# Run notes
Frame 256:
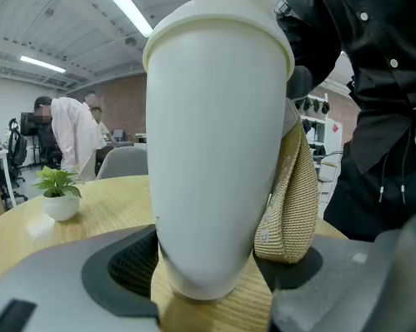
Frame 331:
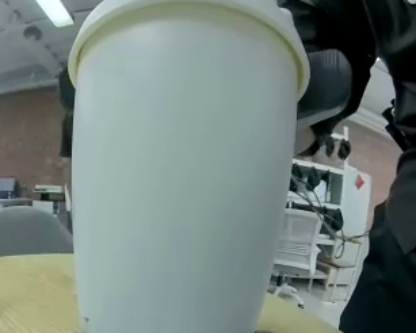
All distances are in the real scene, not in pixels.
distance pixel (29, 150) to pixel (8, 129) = 0.64 meters.
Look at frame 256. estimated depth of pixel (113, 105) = 2.83 meters.
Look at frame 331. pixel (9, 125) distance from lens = 2.55 meters.
